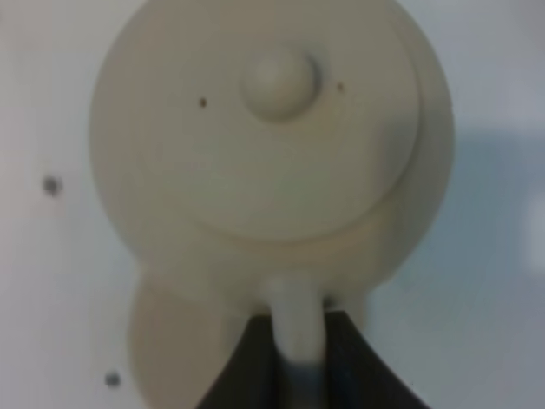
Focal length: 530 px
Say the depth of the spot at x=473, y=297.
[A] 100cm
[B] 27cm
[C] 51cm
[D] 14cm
[B] 27cm

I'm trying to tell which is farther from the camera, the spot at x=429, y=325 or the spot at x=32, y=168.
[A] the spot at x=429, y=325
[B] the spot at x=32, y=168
[A] the spot at x=429, y=325

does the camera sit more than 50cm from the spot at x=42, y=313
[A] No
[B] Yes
[A] No

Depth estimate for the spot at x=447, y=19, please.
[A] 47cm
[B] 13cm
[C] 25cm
[C] 25cm

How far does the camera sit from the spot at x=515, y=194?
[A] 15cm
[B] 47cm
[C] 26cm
[C] 26cm

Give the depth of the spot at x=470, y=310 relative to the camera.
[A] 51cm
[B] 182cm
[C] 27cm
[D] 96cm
[C] 27cm

